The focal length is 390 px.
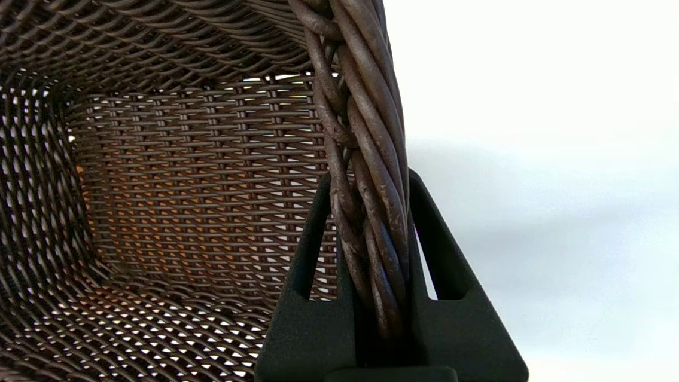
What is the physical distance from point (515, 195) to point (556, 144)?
0.06 meters

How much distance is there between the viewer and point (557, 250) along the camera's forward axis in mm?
351

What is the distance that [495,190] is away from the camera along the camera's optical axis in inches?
14.14

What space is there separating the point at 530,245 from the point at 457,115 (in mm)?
134

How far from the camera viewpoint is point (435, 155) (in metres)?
0.37

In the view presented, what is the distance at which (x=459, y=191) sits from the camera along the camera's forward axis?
0.36m

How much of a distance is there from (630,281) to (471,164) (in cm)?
16.9

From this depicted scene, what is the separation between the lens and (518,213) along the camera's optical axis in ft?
1.17

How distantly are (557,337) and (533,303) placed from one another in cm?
3.8

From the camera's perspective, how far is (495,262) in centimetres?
35.8

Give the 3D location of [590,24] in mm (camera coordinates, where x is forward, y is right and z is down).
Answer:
(345, 215, -143)

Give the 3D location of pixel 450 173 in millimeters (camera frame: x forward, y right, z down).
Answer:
(365, 101, -16)

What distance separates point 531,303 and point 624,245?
0.300 ft

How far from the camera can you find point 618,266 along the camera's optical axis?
13.54 inches

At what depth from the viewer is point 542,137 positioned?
353 millimetres

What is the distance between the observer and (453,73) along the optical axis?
0.36m

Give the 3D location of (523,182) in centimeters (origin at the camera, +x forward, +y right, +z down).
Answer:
(35.5, 16.3, -0.8)

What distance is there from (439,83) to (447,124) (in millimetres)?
38
